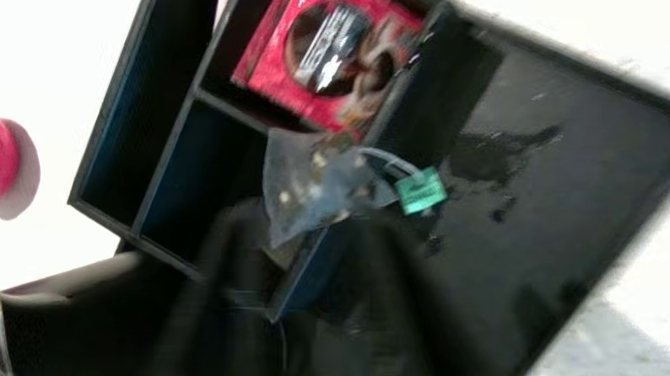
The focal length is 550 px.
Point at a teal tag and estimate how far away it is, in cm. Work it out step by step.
Location: (420, 190)
Endpoints: (400, 200), (439, 182)
Size in pixels = sqrt((439 - 400)^2 + (200 - 182)^2) = 43 px
Actual size: about 2.2 cm
Depth = focal length * actual size / size in pixels = 550 * 2.2 / 43 = 28.1 cm
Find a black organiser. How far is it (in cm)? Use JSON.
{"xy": [563, 148], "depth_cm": 25.8}
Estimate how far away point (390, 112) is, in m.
0.23
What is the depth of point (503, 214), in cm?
27.5
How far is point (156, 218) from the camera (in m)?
0.28
